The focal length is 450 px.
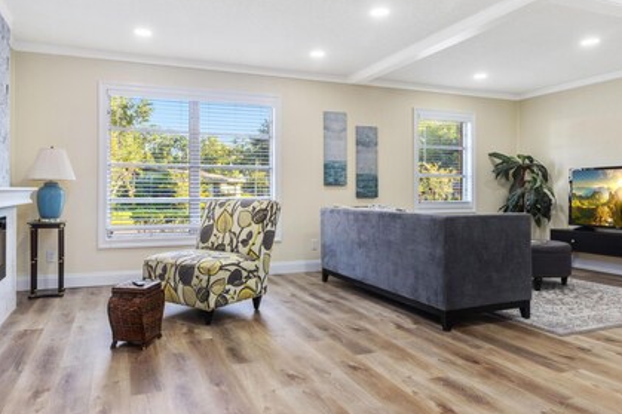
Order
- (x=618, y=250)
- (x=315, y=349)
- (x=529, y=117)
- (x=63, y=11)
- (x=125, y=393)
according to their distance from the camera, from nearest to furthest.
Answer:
(x=125, y=393), (x=315, y=349), (x=63, y=11), (x=618, y=250), (x=529, y=117)

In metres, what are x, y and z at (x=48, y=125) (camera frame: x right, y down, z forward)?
(-2.70, -0.84, 4.51)

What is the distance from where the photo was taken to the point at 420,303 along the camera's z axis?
3549 millimetres

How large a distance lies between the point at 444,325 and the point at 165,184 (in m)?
3.32

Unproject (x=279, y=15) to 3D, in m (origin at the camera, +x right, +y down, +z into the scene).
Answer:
(-0.27, -1.63, 3.76)

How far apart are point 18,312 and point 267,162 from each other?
118 inches

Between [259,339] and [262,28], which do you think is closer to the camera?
[259,339]

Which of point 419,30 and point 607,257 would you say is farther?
point 607,257

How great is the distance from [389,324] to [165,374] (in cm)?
173

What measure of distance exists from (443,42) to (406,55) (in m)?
0.57

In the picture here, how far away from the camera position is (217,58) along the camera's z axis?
4.94 m

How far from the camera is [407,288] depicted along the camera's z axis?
3683 mm

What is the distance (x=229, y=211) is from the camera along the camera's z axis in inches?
164

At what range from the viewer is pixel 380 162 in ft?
20.0

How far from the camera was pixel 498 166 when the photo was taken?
6.71 m

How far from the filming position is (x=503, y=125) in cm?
700

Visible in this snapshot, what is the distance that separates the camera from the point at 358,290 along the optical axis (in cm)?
471

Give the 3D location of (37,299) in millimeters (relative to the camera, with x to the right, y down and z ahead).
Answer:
(-2532, 847, 4133)

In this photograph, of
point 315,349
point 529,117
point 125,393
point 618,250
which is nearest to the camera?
point 125,393

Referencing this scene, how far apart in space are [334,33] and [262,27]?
27.5 inches

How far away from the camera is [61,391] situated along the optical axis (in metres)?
2.30

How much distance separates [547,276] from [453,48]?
2.50 metres
